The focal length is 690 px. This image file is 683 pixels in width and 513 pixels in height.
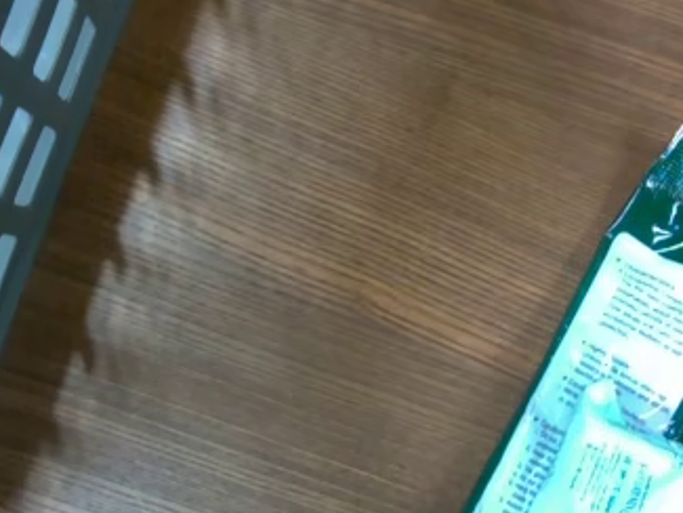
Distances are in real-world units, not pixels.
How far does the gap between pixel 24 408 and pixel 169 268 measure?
7.9 centimetres

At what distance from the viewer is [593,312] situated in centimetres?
25.3

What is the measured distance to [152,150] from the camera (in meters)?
0.272

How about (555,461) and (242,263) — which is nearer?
(555,461)

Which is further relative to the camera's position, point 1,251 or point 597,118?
point 597,118

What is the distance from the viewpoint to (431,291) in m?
0.265

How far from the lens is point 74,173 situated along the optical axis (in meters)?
0.273

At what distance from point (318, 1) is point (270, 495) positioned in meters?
0.195

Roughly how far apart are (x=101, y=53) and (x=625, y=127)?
200mm

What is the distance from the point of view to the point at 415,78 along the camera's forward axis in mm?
272

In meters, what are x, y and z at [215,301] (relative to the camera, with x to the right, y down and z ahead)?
(-0.049, 0.018, 0.267)

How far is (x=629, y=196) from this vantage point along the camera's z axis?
0.266 metres

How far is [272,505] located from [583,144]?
0.612ft

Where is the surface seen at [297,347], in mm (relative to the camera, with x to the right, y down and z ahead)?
(-17, 36, 265)

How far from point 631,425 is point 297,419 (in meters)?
0.123

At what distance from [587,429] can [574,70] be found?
0.140 metres

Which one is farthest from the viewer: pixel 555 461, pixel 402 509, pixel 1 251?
pixel 402 509

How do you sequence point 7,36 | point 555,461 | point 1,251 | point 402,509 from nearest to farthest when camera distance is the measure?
point 7,36 < point 1,251 < point 555,461 < point 402,509

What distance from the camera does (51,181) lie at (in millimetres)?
246

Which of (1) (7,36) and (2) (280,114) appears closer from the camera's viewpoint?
(1) (7,36)

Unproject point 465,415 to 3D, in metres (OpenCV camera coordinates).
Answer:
(0.048, 0.062, 0.261)

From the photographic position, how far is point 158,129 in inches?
10.75

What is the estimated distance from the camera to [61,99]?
222 mm
